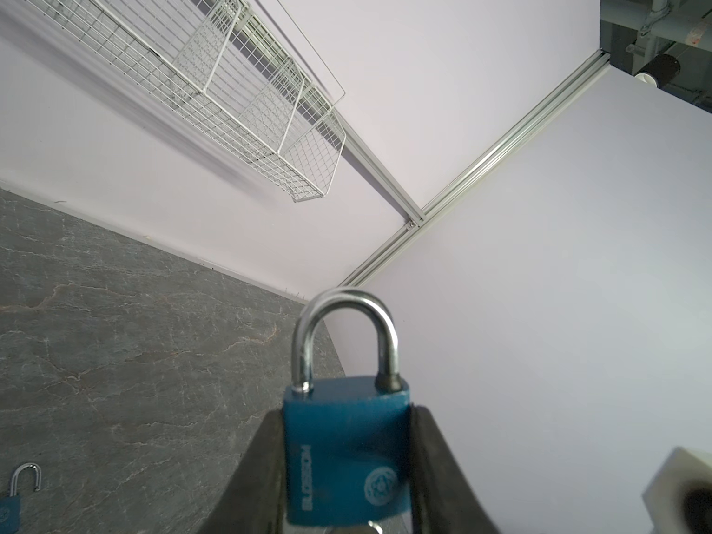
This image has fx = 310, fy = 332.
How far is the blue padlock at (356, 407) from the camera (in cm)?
8.5
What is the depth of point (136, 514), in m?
0.317
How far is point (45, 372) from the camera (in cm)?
33.5
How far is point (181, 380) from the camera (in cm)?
45.0
